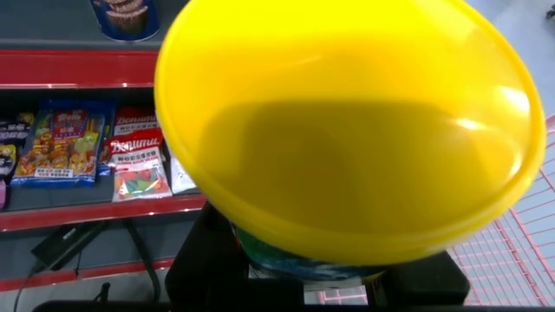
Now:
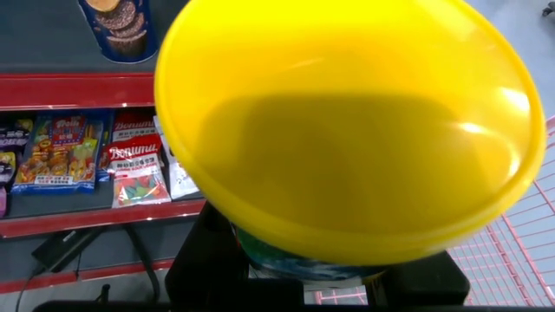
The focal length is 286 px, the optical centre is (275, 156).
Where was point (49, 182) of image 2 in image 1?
[49, 175]
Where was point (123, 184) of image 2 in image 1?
[124, 177]
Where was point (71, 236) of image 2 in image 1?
[71, 233]
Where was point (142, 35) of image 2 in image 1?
[143, 12]
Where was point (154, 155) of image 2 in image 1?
[156, 149]
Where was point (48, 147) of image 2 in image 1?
[49, 140]
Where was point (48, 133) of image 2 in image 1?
[50, 126]
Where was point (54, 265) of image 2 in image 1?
[53, 263]
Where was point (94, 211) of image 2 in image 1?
[95, 204]
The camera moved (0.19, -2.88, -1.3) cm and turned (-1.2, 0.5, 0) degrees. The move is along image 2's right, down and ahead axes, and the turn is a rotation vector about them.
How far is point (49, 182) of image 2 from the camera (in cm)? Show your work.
Same point in image 1: (49, 175)
Lens distortion: small
Corrected for the turn = (49, 175) rotated by (1.2, -0.5, 0) degrees = (45, 169)
Shift in y = 169 − 182 = -13 px
Pixels from centre = 169 − 156 = 13 px
Depth = (focal length × move down − pixels from centre × move ahead) / shift = (286 × (-2.88) − 13 × (-1.3)) / (-13) = (-823.68 − (-16.9)) / (-13) = -806.78 / (-13) = 62.1 cm
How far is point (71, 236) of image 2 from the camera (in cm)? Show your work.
Same point in image 1: (71, 233)
Lens distortion: small
Corrected for the turn = (71, 233) rotated by (1.2, -0.5, 0) degrees = (68, 227)
Shift in y = 227 − 236 = -9 px, too small to triangulate
Estimated depth ≈ 94.2 cm
